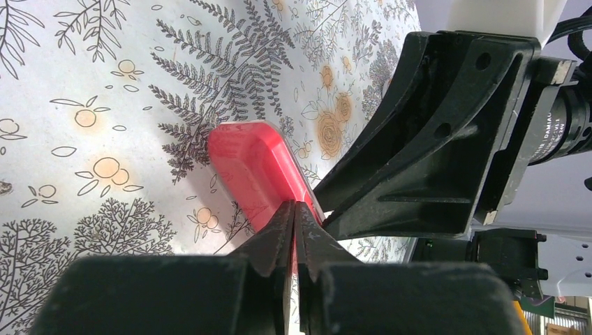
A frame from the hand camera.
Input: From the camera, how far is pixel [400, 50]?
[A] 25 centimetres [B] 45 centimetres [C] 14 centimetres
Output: B
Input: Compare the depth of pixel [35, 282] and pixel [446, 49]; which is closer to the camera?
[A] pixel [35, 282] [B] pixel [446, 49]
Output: A
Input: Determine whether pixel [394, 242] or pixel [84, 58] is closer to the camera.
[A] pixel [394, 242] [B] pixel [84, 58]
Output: B
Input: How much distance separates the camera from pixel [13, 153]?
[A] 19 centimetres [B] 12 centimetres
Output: B
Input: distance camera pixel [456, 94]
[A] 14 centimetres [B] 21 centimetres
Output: A
